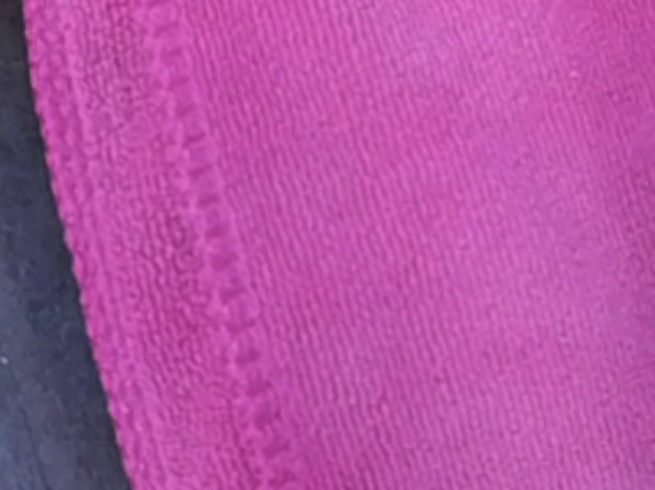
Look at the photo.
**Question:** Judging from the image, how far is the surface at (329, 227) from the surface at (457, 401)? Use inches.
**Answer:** 1.1 inches

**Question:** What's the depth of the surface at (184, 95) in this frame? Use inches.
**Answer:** 3.9 inches

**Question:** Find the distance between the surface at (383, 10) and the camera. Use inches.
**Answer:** 4.0 inches

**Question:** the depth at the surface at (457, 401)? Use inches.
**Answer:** 3.8 inches

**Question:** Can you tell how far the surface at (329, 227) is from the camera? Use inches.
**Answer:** 3.9 inches

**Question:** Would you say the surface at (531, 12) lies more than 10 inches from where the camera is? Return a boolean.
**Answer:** False

